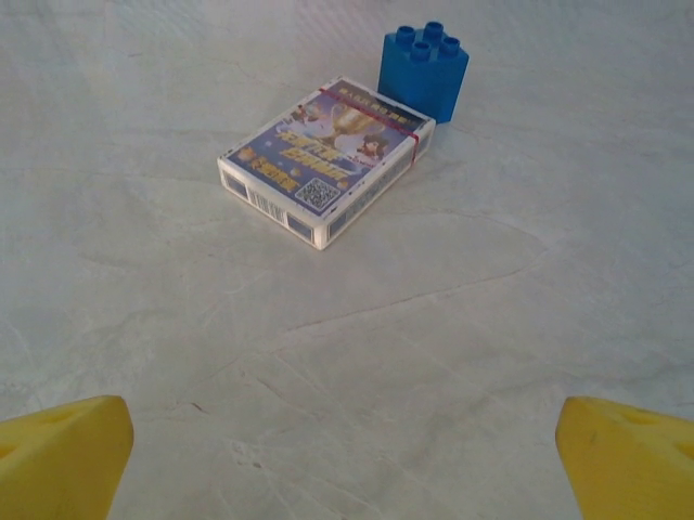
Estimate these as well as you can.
what is distance between the blue toy brick seen at (423, 70) and the small printed box seen at (326, 163)
Round it. Answer: 0.07 m.
what is distance between the spot at pixel (228, 76) and the spot at pixel (673, 68)
Round it. Answer: 0.29 m.
what is distance between the spot at pixel (187, 103) and the spot at pixel (528, 116)
Round it. Answer: 0.19 m.
what is distance between the spot at pixel (671, 350) and the spot at pixel (435, 424)
Round it. Answer: 0.10 m.
Along the viewing direction, how far away is the blue toy brick seen at (423, 70)? Round it. Answer: 0.21 m.
Report the depth difference of the spot at pixel (528, 116) with respect to the spot at pixel (671, 350). Round it. Answer: 0.08 m.
What's the distance from my viewpoint to the small printed box seen at (326, 163)? Round it. Answer: 0.19 m.
